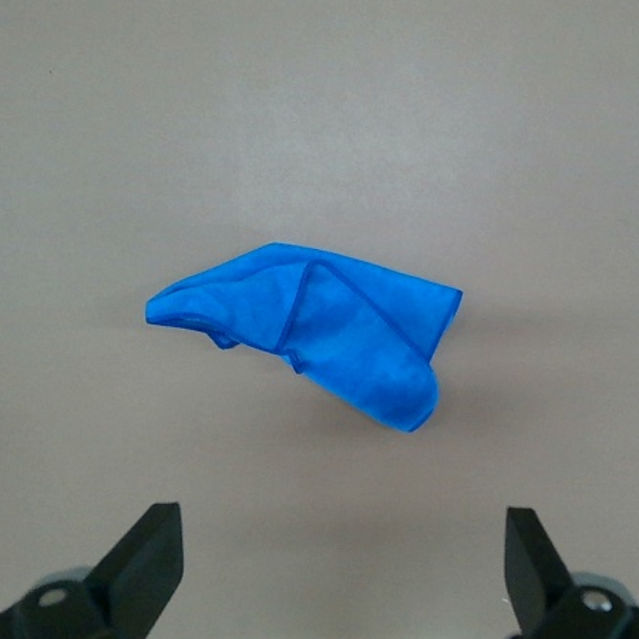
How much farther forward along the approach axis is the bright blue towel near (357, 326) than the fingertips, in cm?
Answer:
37.0cm
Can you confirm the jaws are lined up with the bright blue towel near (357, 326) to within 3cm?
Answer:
Yes
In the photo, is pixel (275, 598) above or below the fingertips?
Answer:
Below
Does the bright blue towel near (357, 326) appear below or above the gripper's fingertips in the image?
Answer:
Above
